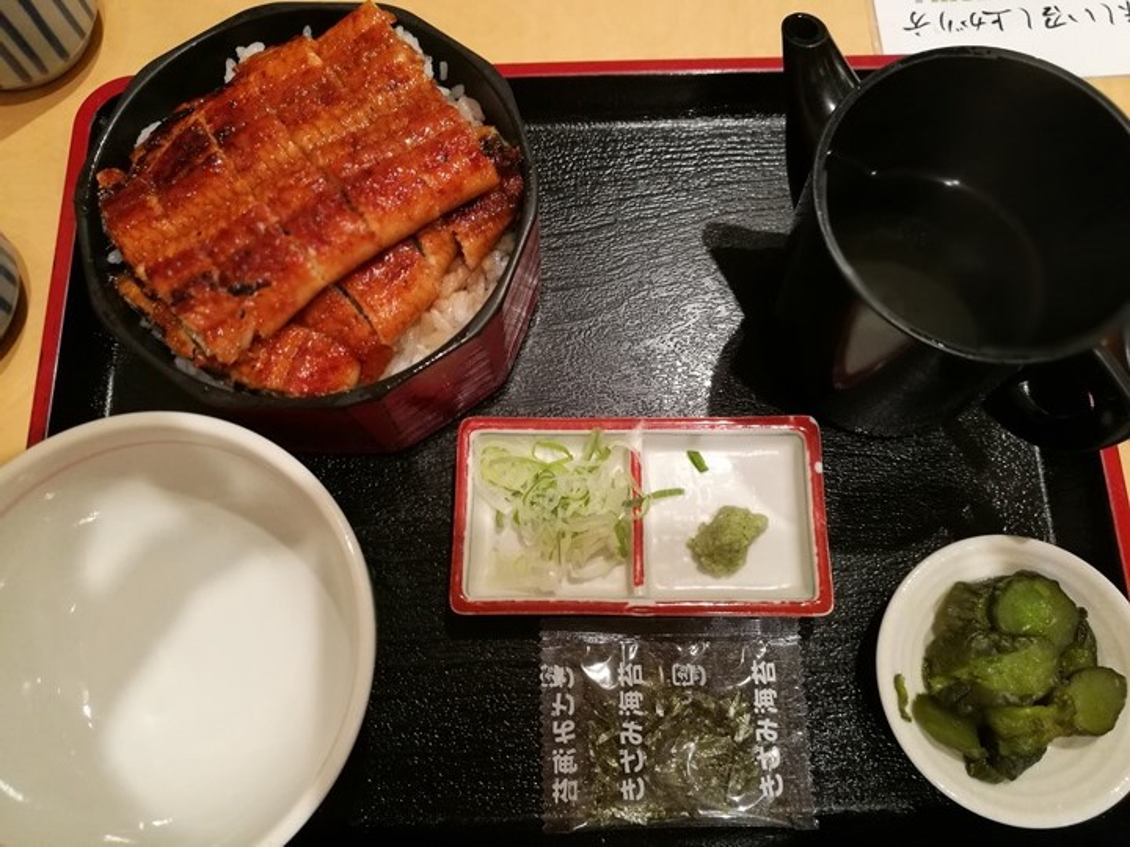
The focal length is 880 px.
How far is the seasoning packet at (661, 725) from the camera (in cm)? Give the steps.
Edge pixels: (540, 733), (808, 733)
Actual size ≈ 9.2 cm
Size in pixels = 808 - 540 = 268 px
Distance from the camera = focal length · actual size / size in pixels = 880 · 9.2 / 268 = 30.2 cm
